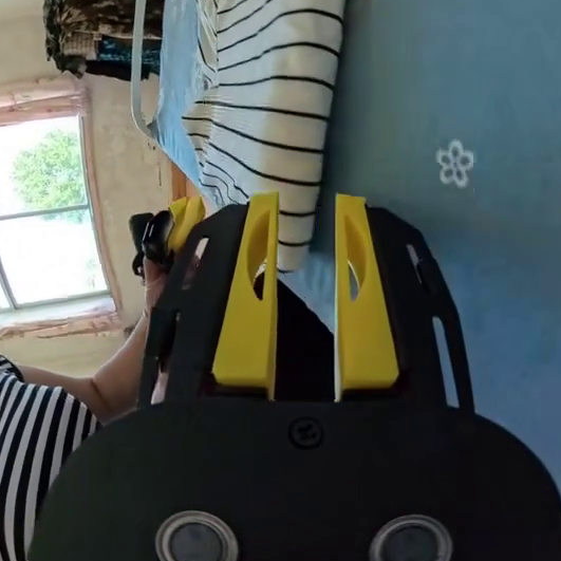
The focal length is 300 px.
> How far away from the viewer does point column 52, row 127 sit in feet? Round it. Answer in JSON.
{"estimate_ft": 8}
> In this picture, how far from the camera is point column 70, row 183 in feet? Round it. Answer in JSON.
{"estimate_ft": 10}
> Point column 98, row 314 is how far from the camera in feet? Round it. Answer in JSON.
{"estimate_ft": 13}
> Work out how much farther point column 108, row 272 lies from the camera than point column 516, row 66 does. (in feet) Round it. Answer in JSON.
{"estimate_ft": 12}
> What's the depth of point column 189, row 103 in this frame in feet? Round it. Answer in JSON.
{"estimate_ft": 2}
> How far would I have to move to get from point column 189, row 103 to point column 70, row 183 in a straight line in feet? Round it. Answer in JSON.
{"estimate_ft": 11}
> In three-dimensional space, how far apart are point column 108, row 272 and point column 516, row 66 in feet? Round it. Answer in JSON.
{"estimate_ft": 15}
